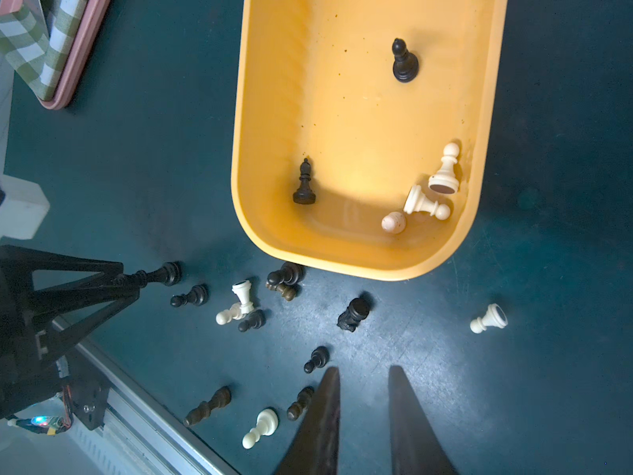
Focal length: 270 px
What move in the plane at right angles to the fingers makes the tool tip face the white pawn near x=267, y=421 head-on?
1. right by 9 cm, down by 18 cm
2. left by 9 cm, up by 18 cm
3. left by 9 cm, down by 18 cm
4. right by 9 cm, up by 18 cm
3
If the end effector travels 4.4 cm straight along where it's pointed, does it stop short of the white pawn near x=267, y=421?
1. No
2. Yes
2
